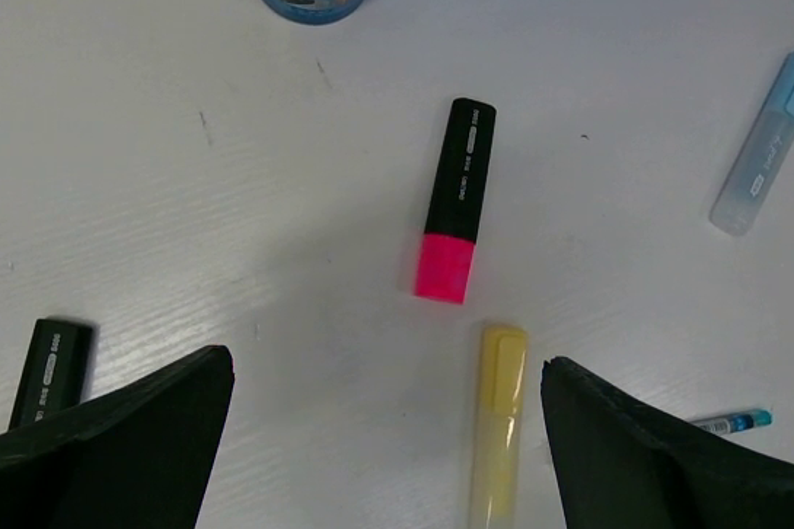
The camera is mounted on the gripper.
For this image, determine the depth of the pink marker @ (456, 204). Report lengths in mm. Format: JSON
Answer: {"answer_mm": 289}
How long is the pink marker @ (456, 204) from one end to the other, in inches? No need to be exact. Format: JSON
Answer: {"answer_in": 4}
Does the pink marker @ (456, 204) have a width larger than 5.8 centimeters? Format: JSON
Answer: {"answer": false}
